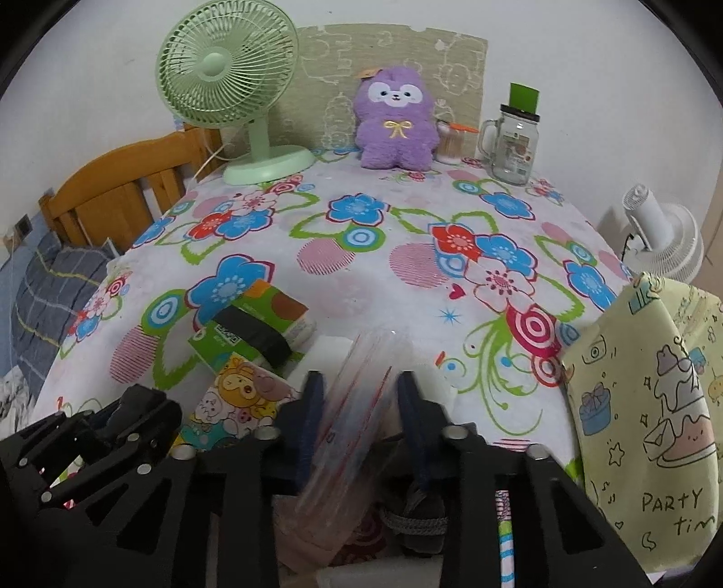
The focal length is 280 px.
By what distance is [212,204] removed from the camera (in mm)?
353

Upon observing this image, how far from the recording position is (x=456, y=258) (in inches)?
9.76

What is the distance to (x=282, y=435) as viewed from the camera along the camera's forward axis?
7.8 cm

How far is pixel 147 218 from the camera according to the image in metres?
0.61

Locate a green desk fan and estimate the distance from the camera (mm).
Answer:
(235, 91), 254 mm

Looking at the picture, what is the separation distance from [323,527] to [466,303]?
0.18m

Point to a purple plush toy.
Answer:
[395,120]

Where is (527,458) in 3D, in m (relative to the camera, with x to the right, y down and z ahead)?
(0.049, 0.043, 0.061)

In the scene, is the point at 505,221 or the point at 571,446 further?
the point at 505,221

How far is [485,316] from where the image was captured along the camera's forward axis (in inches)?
7.87

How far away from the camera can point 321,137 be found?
0.50m

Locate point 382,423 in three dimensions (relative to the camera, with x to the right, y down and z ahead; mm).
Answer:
(10, 47, 109)

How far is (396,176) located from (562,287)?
289 mm

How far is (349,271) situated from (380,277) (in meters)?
0.03

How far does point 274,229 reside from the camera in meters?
0.29

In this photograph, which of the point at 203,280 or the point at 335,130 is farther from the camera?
the point at 335,130

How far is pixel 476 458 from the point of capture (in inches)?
2.54

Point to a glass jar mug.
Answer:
(510, 144)

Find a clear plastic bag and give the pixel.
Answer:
[348,407]

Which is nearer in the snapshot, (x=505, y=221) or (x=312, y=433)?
(x=312, y=433)

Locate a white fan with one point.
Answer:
(664, 239)

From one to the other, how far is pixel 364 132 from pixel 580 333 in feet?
1.35
